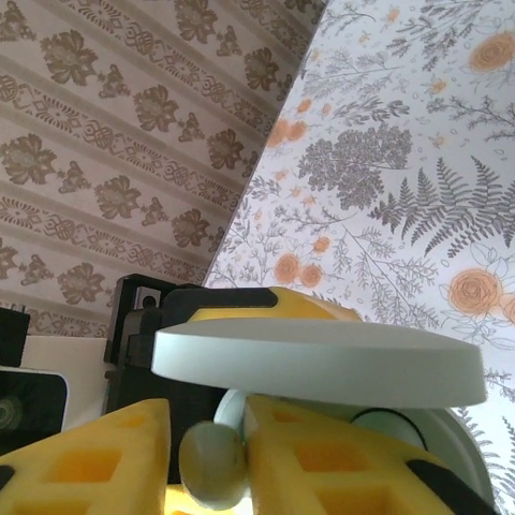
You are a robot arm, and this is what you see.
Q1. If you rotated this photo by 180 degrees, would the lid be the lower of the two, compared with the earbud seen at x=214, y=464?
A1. yes

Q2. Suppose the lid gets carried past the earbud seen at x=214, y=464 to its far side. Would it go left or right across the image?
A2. left

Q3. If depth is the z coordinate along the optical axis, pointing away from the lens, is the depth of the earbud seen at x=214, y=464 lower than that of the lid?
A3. no

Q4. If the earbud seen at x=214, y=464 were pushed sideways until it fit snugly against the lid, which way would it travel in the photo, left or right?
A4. right

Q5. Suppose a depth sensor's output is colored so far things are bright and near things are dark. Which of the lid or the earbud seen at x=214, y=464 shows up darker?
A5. the lid

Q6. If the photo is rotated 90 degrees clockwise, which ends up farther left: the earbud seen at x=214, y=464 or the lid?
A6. the earbud

